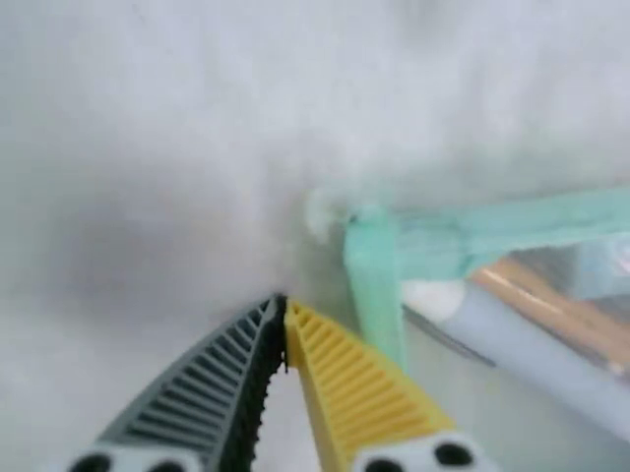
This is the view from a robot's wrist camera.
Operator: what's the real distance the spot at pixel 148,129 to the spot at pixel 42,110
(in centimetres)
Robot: 2.6 centimetres
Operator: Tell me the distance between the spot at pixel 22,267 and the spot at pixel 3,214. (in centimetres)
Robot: 1.8 centimetres
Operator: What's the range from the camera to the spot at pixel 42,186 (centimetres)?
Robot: 12.2 centimetres
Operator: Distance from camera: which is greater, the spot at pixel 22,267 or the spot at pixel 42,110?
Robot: the spot at pixel 22,267
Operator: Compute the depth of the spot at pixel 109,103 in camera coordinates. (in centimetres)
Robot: 11.2 centimetres
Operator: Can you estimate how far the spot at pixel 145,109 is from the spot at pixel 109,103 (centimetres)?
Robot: 0.9 centimetres
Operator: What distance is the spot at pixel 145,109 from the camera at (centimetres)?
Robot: 11.3 centimetres
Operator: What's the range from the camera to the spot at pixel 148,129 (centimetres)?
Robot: 11.5 centimetres
